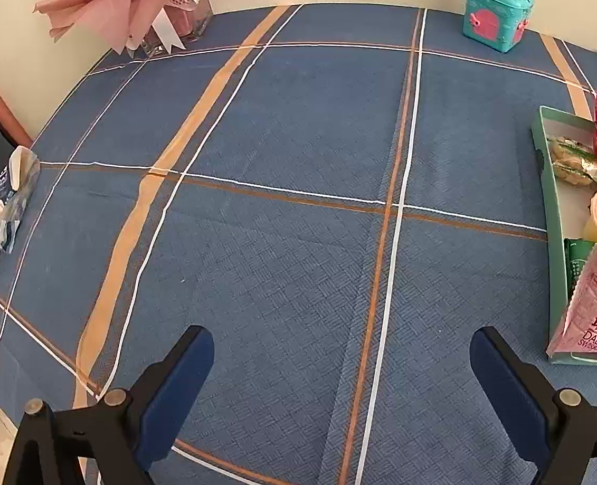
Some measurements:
For the table seen at (288, 193) and the point at (315, 282), how much farther from the camera is the first in mm? 39 mm
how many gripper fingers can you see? two
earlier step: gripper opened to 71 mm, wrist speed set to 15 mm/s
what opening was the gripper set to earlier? 71 mm
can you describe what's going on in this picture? a gripper is reaching over a table covered with a blue cloth that has orange and white stripes. most of the middle is empty, with a green tray of packaged items at the right edge and a clear plastic bag at the left. along the back there's something pink and ruffled and a small teal container with a pink patch.
Tell me if the point at (567, 59) is beyond 620 mm from the camera. No
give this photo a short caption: gripper over a striped blue tablecloth
